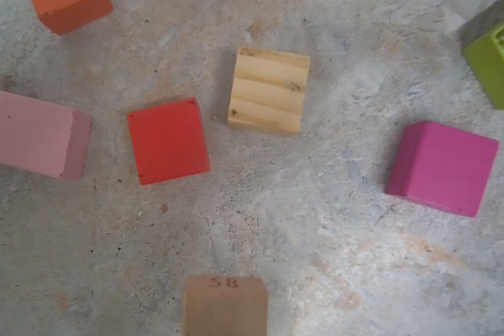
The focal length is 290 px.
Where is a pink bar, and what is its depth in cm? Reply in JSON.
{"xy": [0, 126], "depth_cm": 12.6}
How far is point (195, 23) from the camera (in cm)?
13.2
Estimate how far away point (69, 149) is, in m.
0.126
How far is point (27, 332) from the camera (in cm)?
14.6
